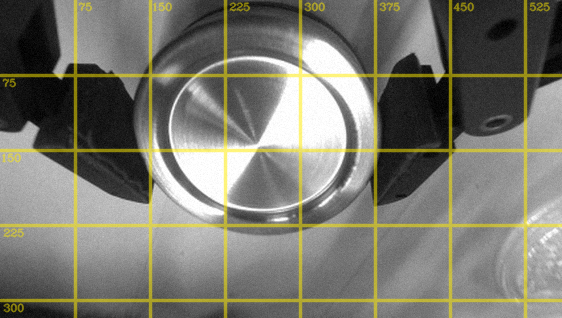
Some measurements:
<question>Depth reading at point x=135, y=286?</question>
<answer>Maybe 148mm.</answer>
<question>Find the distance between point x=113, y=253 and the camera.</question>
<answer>Roughly 140mm.</answer>
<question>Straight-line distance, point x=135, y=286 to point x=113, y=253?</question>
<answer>About 23mm, straight-line.</answer>
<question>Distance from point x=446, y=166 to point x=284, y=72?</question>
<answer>They're about 79mm apart.</answer>
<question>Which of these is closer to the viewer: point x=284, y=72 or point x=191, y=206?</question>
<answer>Looks like point x=284, y=72.</answer>
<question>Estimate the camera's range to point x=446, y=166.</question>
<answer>About 112mm from the camera.</answer>
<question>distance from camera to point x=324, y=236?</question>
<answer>The depth is 128mm.</answer>
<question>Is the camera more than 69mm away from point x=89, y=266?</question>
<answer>Yes</answer>
